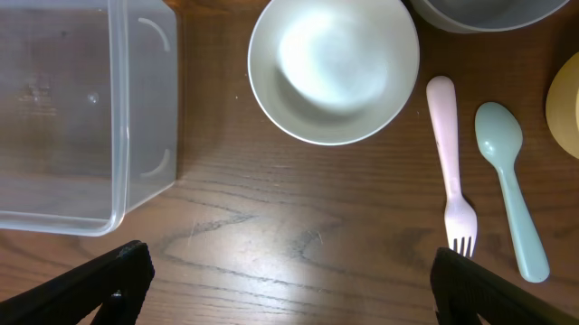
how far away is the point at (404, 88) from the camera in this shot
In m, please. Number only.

0.206

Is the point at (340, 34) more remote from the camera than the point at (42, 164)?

No

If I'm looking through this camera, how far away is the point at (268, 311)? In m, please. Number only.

0.287

